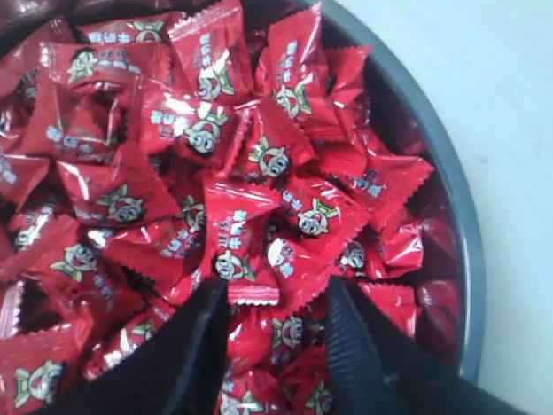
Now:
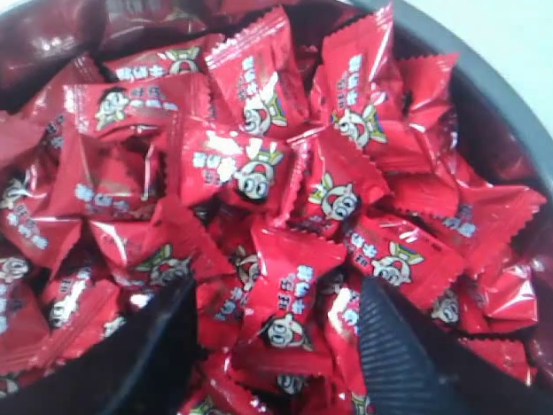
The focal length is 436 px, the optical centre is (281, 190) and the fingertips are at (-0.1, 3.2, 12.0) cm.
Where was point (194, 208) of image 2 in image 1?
[150, 158]
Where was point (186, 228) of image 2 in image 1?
[142, 171]
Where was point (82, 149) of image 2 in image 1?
[55, 96]
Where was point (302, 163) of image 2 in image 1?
[244, 126]
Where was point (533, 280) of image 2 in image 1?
[422, 236]
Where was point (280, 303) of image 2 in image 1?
[220, 241]
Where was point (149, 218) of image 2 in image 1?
[109, 162]
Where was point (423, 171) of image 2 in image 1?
[340, 140]
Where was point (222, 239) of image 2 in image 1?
[174, 187]
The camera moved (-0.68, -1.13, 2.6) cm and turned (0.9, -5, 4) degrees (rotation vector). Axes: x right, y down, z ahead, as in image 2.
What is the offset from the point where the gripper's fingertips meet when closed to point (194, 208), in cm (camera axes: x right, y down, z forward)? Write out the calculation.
Same point in image 1: (150, 158)
Lens distortion: small
With the camera's turn undone = (150, 158) rotated by (-0.9, 5, -4) degrees = (189, 173)
Disparity in y = 173 − 208 = -35 px
Pixels from centre = 173 − 190 = -17 px
Depth = (focal length × move down − pixels from centre × move ahead) / disparity = (436 × (-1.13) − (-17) × 2.6) / (-35) = (-492.68 − (-44.2)) / (-35) = -448.48 / (-35) = 12.8 cm
Right of the camera = (x − centre x) × depth / focal length = (194 − 281) × 12.8 / 436 = -2.6 cm
Down from the camera = (y − centre y) × depth / focal length = (208 − 190) × 12.8 / 436 = 0.5 cm
Offset = (right, down, depth) − fingertips = (-2.6, 0.5, 12.8) − (-0.1, 3.2, 12.0) = (-2.5, -2.7, 0.8) cm
Between the fingers? no
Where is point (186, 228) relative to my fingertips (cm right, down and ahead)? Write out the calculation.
Same point in image 1: (142, 171)
Lens distortion: small
With the camera's turn undone = (142, 171) rotated by (-0.9, 5, -4) degrees = (182, 186)
Disparity in y = 186 − 228 = -42 px
Pixels from centre = 186 − 190 = -4 px
Depth = (focal length × move down − pixels from centre × move ahead) / disparity = (436 × (-1.13) − (-4) × 2.6) / (-42) = (-492.68 − (-10.4)) / (-42) = -482.28 / (-42) = 11.5 cm
Right of the camera = (x − centre x) × depth / focal length = (186 − 281) × 11.5 / 436 = -2.5 cm
Down from the camera = (y − centre y) × depth / focal length = (228 − 190) × 11.5 / 436 = 1.0 cm
Offset = (right, down, depth) − fingertips = (-2.5, 1.0, 11.5) − (-0.1, 3.2, 12.0) = (-2.4, -2.2, -0.5) cm
Between the fingers? no
